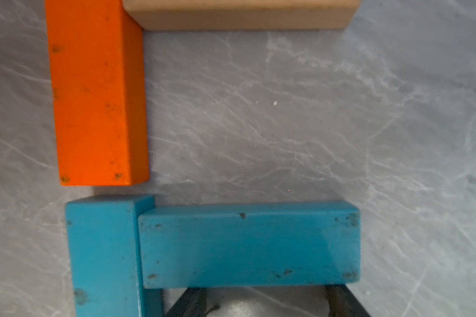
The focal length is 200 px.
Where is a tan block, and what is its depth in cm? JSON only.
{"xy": [239, 13], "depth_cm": 7.7}
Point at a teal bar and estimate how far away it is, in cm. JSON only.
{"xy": [250, 243], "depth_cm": 8.1}
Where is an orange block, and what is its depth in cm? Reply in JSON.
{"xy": [96, 93], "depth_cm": 7.7}
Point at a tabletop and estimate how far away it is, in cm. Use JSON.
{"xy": [421, 138], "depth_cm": 9.1}
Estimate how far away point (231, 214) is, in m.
0.080
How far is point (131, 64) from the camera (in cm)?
8.0
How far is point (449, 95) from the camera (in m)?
0.089
